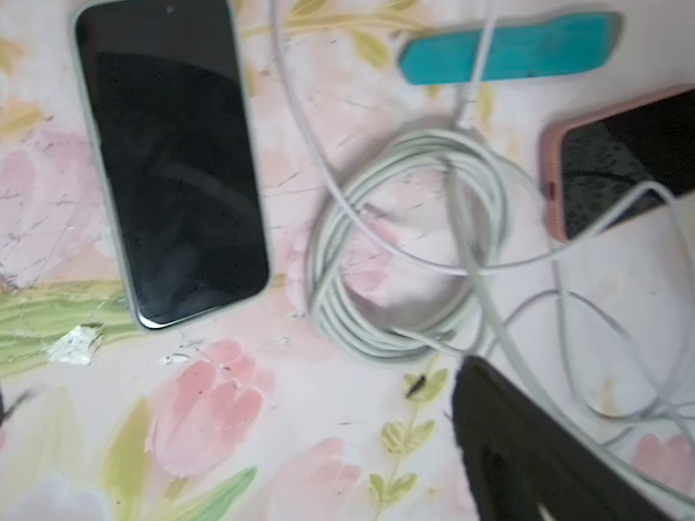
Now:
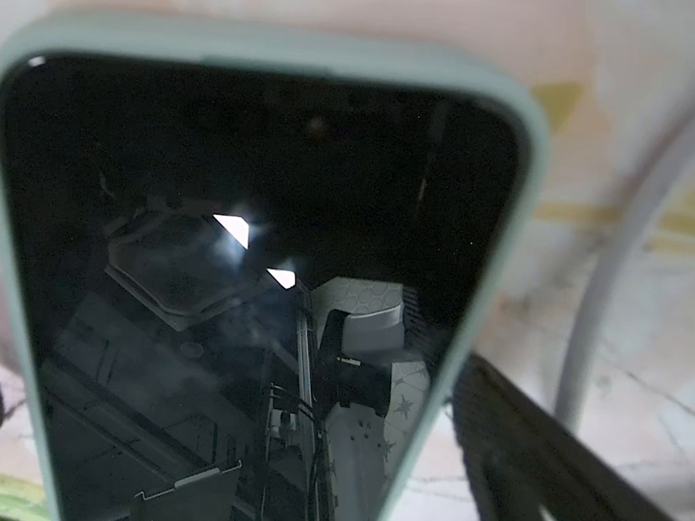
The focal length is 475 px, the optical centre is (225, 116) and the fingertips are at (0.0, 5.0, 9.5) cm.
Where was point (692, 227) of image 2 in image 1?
[296, 24]
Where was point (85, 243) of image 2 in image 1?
[108, 88]
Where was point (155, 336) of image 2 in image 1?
[137, 128]
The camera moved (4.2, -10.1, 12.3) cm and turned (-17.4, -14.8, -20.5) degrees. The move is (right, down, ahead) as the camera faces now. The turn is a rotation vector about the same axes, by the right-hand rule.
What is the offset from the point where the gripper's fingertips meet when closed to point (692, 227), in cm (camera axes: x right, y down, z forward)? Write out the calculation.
In image 1: (296, 24)
Lens distortion: small
With the camera's turn undone = (296, 24) rotated by (17.4, 14.8, 20.5) degrees = (508, -91)
Parallax in y = -91 - 227 = -318 px
Pixels from centre = -91 - 116 = -207 px
Depth = (focal length * move down - pixels from centre * move ahead) / parallax = (475 * (-10.1) - (-207) * 12.3) / (-318) = (-4797.5 - (-2546.1)) / (-318) = -2251.4 / (-318) = 7.1 cm
Right of the camera = (x - centre x) * depth / focal length = (692 - 225) * 7.1 / 475 = 7.0 cm
Down from the camera = (y - centre y) * depth / focal length = (227 - 116) * 7.1 / 475 = 1.7 cm
Offset = (right, down, depth) - fingertips = (7.0, 1.7, 7.1) - (0.0, 5.0, 9.5) = (7.0, -3.3, -2.4) cm
Is that point where the fingertips would close? no
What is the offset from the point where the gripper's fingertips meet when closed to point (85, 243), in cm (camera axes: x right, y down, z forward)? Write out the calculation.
In image 1: (108, 88)
Lens distortion: small
With the camera's turn undone = (108, 88) rotated by (17.4, 14.8, 20.5) degrees = (272, -79)
Parallax in y = -79 - 243 = -322 px
Pixels from centre = -79 - 116 = -195 px
Depth = (focal length * move down - pixels from centre * move ahead) / parallax = (475 * (-10.1) - (-195) * 12.3) / (-322) = (-4797.5 - (-2398.5)) / (-322) = -2399 / (-322) = 7.5 cm
Right of the camera = (x - centre x) * depth / focal length = (85 - 225) * 7.5 / 475 = -2.2 cm
Down from the camera = (y - centre y) * depth / focal length = (243 - 116) * 7.5 / 475 = 2.0 cm
Offset = (right, down, depth) - fingertips = (-2.2, 2.0, 7.5) - (0.0, 5.0, 9.5) = (-2.2, -3.0, -2.0) cm
Is that point where the fingertips would close? no
